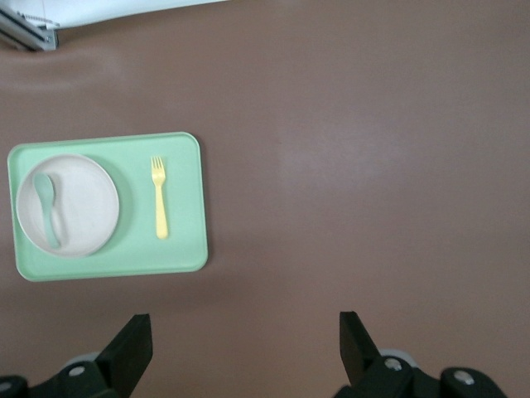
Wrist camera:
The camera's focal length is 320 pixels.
From the plate @ <87, 208> to the spoon @ <46, 203> it is 7 cm.
The span of the plate @ <87, 208> from edge to edge is 19 cm.
The vector from the fork @ <159, 198> to the tray @ <186, 249> has a length of 11 cm.
